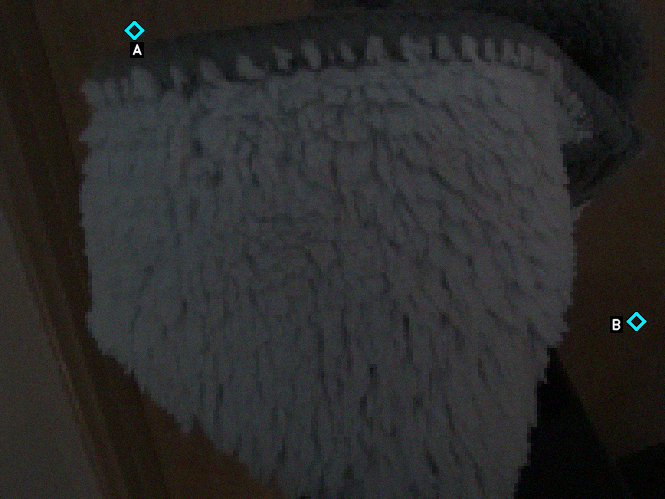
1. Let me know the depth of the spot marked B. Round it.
49 centimeters
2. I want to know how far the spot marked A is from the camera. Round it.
44 centimeters
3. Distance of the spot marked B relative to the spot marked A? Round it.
47 centimeters
